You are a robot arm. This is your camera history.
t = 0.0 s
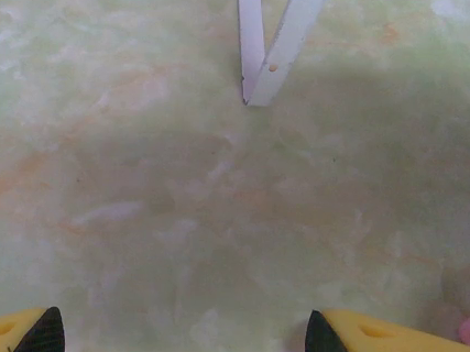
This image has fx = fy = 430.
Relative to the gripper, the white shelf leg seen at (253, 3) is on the right.
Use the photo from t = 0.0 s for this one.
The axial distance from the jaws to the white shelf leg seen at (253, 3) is 172 mm.
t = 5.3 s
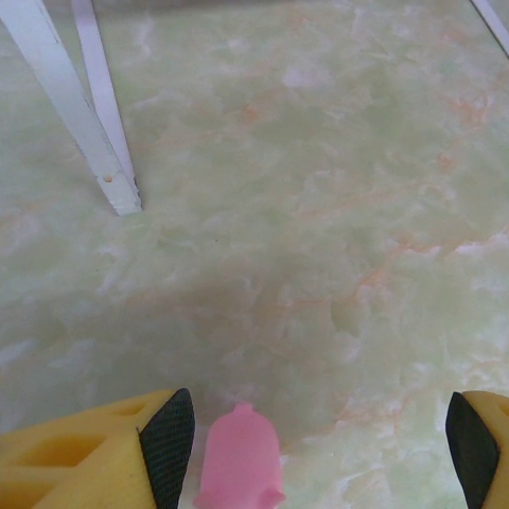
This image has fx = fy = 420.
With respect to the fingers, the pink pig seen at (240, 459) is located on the left.
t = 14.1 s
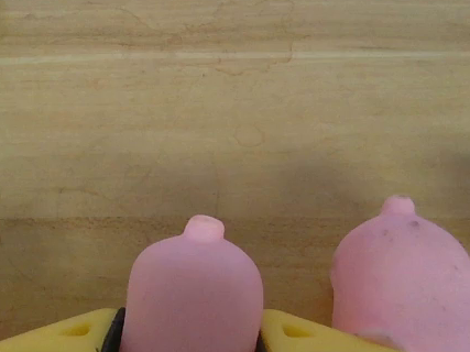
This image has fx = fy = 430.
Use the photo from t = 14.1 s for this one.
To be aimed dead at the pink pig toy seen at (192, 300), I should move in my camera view up.
